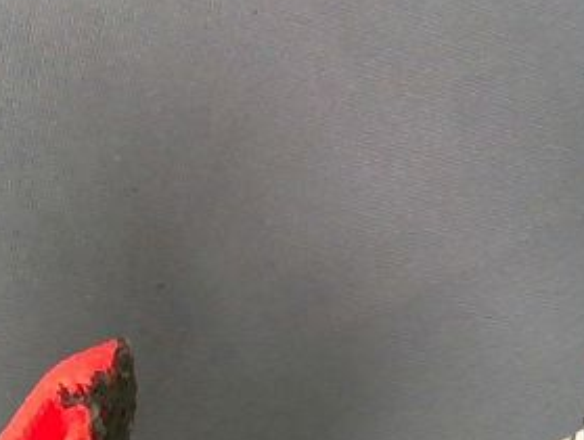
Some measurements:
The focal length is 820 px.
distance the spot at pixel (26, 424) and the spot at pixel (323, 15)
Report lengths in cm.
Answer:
13.2
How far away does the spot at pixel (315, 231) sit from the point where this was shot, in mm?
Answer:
197
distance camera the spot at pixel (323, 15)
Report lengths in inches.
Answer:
7.4
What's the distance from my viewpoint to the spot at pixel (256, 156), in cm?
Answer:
18.9
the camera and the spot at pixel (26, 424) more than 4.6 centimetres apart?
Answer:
Yes.
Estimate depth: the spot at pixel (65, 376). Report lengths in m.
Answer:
0.086
